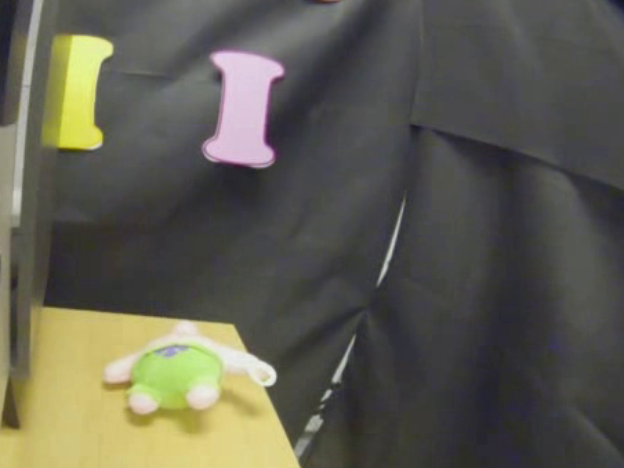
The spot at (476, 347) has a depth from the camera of 869 mm.
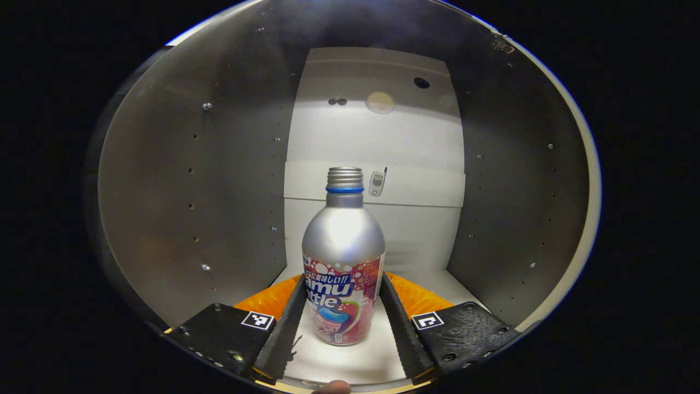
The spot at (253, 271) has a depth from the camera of 198 mm.
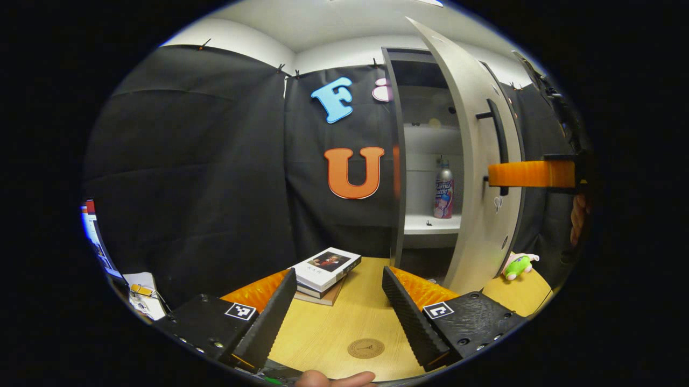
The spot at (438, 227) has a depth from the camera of 373 mm.
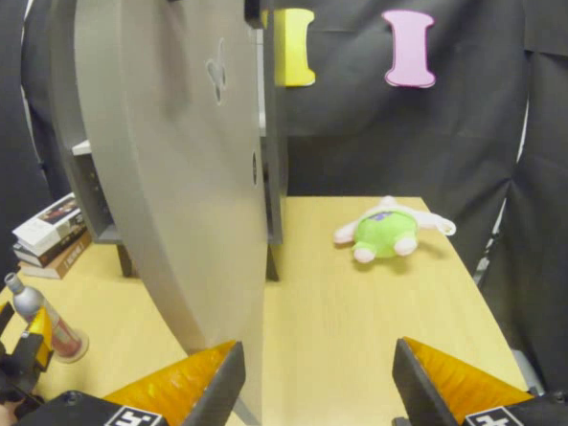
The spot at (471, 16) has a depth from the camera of 639 mm.
